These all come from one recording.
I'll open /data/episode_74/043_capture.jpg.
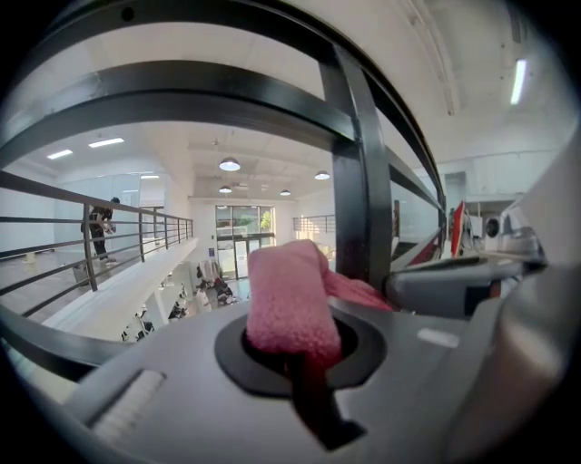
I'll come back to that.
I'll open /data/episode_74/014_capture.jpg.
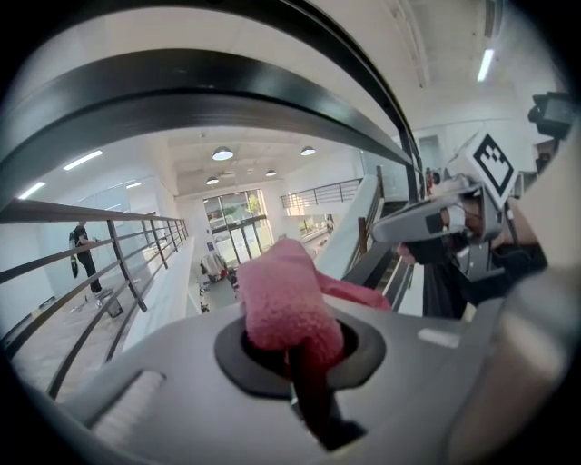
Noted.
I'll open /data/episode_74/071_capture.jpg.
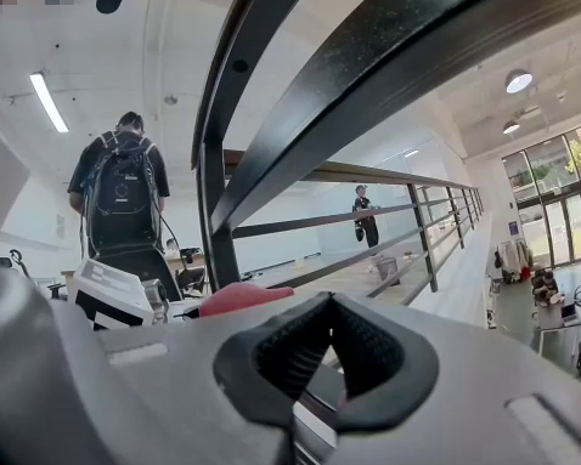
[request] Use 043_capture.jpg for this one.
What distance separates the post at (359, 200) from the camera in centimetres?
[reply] 11 cm, roughly.
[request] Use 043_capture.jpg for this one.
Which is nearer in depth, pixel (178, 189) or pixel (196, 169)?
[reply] Going with pixel (178, 189).
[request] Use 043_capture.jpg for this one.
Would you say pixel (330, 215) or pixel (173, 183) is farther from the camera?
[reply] My answer is pixel (330, 215).
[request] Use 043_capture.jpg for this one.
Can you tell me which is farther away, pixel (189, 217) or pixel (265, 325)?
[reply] Pixel (189, 217).
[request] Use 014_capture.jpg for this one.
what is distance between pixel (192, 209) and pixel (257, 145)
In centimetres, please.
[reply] Roughly 421 cm in a straight line.
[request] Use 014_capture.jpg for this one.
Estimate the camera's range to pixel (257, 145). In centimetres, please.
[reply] Roughly 489 cm from the viewpoint.
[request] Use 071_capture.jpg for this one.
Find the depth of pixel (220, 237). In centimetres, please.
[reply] 33 cm or so.
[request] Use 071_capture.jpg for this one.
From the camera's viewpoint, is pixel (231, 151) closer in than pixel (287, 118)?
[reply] No
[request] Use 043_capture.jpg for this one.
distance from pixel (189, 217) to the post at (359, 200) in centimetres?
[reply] About 733 cm, straight-line.
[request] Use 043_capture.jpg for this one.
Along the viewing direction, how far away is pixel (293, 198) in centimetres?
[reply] Approximately 773 cm.
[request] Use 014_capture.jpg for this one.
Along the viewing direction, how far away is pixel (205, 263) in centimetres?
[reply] The depth is 589 cm.
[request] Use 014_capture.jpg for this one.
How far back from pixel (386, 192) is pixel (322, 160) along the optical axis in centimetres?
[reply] Pixel (322, 160) is 147 cm farther back.
